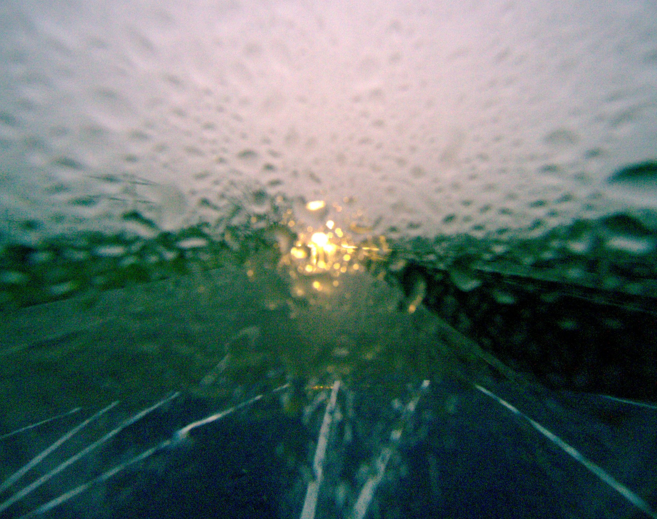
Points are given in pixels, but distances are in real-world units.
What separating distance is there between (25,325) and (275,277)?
29.9ft

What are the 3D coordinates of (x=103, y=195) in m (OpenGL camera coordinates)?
(-45.72, 13.19, -55.08)

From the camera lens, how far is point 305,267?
20737 mm

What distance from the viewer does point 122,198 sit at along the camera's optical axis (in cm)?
5681

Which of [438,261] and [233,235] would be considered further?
[233,235]

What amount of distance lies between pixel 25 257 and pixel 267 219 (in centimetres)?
4134

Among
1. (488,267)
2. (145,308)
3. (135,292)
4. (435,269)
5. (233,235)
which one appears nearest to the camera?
(488,267)

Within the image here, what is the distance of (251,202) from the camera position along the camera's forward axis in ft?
173

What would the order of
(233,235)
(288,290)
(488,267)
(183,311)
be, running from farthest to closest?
1. (233,235)
2. (288,290)
3. (183,311)
4. (488,267)

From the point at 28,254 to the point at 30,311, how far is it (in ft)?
181

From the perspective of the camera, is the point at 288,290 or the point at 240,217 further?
the point at 240,217

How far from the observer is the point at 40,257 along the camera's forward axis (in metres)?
47.1

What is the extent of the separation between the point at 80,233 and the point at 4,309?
55518 millimetres

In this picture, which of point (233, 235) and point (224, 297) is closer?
point (224, 297)

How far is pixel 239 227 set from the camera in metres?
54.4

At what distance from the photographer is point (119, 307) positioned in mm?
8631

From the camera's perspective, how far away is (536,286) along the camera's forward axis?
10.5m

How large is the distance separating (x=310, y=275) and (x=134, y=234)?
59.2 metres

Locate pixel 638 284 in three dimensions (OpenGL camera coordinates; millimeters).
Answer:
(3462, -274, -2841)

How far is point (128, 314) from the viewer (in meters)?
7.52

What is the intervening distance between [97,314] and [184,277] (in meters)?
9.21

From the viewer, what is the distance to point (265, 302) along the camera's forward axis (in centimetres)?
824

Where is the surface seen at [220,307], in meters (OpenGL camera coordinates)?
(-3.05, -1.36, -7.69)
